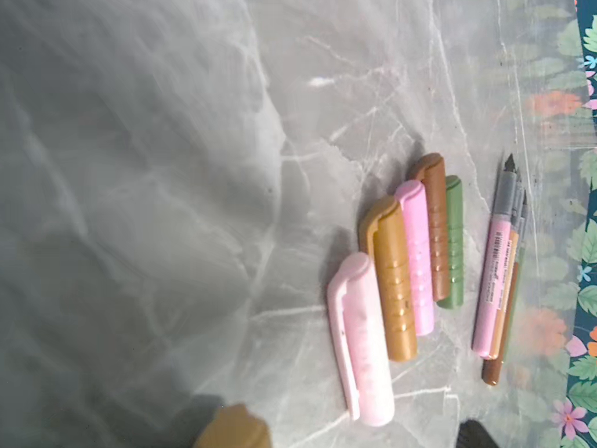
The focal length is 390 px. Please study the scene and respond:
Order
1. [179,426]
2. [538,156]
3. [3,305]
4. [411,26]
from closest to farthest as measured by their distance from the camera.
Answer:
[3,305] < [179,426] < [411,26] < [538,156]

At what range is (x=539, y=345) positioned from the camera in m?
0.39

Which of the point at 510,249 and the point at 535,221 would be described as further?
the point at 535,221

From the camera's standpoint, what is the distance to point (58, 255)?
7.3cm

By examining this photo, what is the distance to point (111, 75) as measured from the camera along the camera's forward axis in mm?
76

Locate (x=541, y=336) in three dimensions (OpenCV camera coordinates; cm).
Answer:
(26.9, 11.7, 39.8)

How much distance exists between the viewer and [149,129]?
81 mm

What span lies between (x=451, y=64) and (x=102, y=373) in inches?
6.95

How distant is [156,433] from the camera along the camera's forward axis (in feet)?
0.29

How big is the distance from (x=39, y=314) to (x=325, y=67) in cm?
8.8

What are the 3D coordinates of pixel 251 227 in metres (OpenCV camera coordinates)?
(-0.011, 0.001, 0.101)

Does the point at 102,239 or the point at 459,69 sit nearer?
the point at 102,239

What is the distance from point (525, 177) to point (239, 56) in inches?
11.30

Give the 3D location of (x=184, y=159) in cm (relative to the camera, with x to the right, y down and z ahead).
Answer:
(-2.3, -1.3, 8.7)

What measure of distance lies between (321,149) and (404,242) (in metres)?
0.04

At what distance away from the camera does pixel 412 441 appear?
0.590ft

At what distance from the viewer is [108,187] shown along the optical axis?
0.253ft

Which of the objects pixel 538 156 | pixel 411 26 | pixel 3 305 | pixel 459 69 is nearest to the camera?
pixel 3 305

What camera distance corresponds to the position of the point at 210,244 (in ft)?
0.30

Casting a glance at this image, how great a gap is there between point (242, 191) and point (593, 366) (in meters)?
0.80

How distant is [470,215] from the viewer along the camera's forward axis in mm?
212

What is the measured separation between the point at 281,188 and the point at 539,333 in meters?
0.41
